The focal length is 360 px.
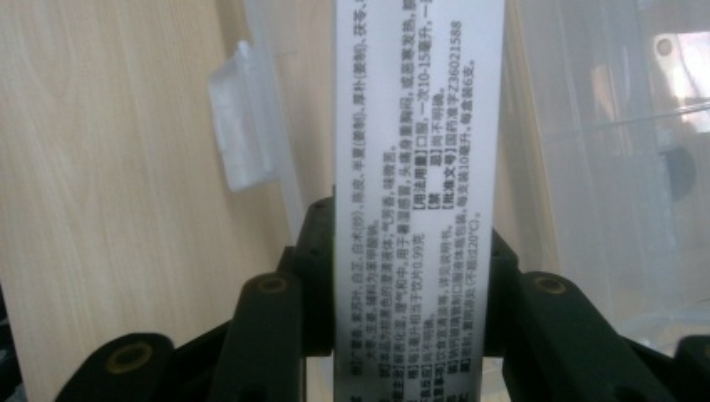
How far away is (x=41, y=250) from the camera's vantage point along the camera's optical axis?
250 mm

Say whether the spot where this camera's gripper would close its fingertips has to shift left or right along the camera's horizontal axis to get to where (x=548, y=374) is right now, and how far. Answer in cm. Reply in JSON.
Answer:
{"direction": "right", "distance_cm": 2.1}

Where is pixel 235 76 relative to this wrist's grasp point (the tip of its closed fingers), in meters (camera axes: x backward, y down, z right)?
(-0.083, -0.076, -0.073)

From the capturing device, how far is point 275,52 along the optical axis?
26.4 centimetres

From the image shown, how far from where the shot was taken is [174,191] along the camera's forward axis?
26.1 cm

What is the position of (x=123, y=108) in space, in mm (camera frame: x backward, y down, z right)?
(-254, -66, -162)

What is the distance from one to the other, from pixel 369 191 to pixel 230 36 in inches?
9.67

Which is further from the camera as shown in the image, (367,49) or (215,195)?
(215,195)

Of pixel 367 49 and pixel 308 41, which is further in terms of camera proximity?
pixel 308 41

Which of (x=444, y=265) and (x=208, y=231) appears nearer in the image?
(x=444, y=265)

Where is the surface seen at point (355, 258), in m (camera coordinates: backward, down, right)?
(-0.067, 0.010, 0.000)

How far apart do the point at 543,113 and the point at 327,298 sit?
0.282 metres

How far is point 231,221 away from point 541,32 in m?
0.283

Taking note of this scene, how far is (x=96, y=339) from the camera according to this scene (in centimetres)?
25.8

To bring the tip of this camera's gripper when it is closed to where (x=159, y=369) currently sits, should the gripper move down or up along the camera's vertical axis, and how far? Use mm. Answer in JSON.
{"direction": "down", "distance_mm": 17}

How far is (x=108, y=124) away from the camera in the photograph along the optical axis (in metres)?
0.253

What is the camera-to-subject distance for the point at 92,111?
0.251 m

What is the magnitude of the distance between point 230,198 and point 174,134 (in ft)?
0.195

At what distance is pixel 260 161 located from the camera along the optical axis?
0.191 metres

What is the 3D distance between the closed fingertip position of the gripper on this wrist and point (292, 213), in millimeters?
78

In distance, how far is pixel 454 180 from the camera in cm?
6.5

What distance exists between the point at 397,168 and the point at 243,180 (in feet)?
0.521

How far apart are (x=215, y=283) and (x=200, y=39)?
177 millimetres

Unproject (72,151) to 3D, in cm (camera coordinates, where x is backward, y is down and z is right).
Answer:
(-25.1, -3.5, -19.5)

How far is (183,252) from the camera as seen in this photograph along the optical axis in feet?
0.867
